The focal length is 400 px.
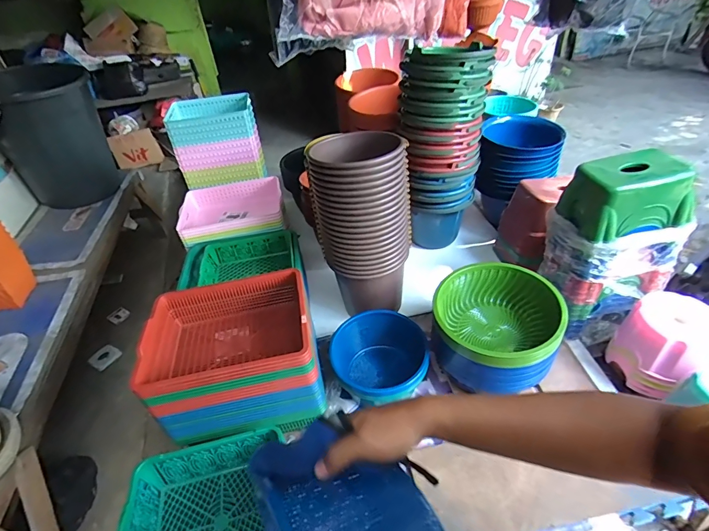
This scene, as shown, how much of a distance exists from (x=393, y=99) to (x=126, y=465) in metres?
1.660

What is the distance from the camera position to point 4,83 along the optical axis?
1.663 metres

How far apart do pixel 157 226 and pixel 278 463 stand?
2.289 metres

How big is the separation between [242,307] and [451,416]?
30.86 inches

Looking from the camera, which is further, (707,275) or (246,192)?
(707,275)

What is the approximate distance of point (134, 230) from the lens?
7.340ft

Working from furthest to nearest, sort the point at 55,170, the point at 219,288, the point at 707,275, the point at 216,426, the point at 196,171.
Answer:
the point at 55,170 → the point at 707,275 → the point at 196,171 → the point at 219,288 → the point at 216,426

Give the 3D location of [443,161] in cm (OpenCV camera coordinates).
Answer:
(28.9, -34.0, 129.7)

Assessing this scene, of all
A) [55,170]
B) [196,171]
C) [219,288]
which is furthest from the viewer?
[55,170]

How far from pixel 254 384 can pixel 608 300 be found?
37.98 inches

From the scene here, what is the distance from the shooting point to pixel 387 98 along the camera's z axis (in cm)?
144.9

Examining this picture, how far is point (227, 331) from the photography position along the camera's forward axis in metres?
1.034

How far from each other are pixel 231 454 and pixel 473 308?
0.726m

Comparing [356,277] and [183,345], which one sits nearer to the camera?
[183,345]

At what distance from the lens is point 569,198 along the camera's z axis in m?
1.014

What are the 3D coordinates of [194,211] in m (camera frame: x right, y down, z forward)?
(-0.577, -0.195, 1.430)

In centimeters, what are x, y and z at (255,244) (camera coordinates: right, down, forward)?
(-31.8, -6.6, 127.6)

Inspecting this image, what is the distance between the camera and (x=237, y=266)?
1284mm

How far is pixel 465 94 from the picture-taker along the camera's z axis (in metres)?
1.182

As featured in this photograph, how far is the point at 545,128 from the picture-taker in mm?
1456

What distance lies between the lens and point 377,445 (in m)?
0.366

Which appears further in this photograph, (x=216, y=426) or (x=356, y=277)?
(x=356, y=277)

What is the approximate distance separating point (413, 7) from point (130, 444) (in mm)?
1727
